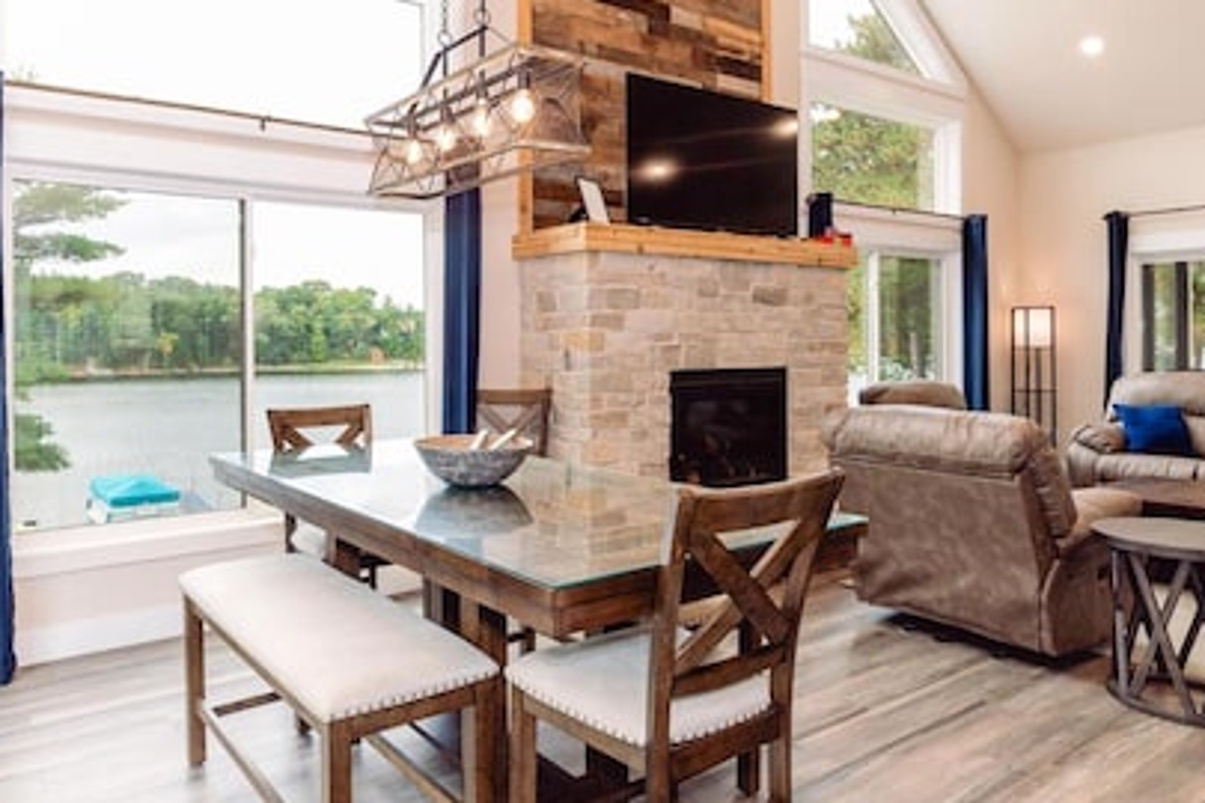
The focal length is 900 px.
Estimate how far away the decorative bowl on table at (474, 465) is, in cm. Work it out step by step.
Endpoints: (416, 451), (534, 451)
True size ≈ 33.3 cm
Apparent size = 534 - 416 = 118 px
Distance = focal length × true size / apparent size = 900 × 33.3 / 118 = 254.0 cm
